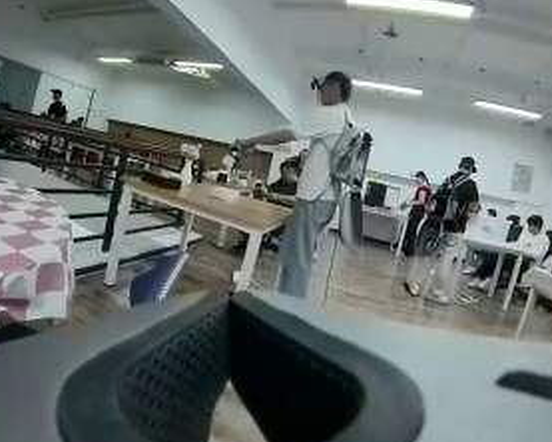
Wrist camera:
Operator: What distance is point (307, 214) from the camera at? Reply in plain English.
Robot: Looks like 2.07 m.
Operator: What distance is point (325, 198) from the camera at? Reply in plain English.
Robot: Looks like 2.05 m.
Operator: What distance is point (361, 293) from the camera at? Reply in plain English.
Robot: Looks like 3.18 m.
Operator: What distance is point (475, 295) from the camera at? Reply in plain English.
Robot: Looks like 3.81 m.
